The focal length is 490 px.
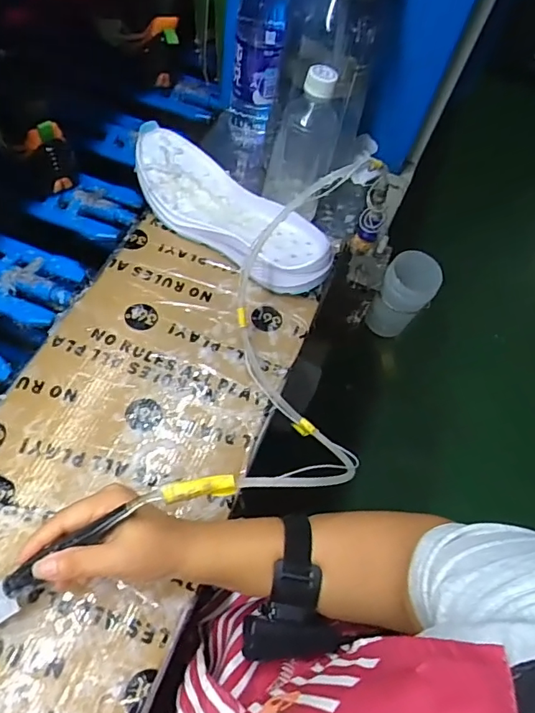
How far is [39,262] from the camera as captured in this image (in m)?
0.58

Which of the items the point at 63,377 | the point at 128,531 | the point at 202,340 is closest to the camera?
the point at 128,531

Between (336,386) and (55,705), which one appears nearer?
(55,705)

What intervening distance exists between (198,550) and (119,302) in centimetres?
28.4

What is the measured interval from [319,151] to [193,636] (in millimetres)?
519

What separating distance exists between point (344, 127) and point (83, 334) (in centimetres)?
38.3

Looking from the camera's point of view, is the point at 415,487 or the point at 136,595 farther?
the point at 415,487

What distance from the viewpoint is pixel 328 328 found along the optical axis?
3.893 ft

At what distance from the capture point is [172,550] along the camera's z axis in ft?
1.15

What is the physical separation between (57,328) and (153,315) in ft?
0.32

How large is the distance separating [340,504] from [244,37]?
1.44 m

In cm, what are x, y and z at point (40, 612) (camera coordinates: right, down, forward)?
(-17.4, 19.6, 37.8)

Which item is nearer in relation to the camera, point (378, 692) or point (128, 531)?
point (378, 692)

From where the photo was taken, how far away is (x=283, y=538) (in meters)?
0.38

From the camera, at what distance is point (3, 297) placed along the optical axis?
1.840ft

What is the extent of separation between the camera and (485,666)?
20.3cm

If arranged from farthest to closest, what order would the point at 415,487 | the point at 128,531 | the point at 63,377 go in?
the point at 415,487 > the point at 63,377 > the point at 128,531

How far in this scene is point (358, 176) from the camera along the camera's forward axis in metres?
0.69

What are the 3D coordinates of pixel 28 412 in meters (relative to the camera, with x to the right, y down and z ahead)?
(-0.219, 0.052, 0.454)

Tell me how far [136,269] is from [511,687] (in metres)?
0.49

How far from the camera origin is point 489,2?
541 millimetres

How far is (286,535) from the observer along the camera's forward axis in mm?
388

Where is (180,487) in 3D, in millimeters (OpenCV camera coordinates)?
(-61, 92, 345)
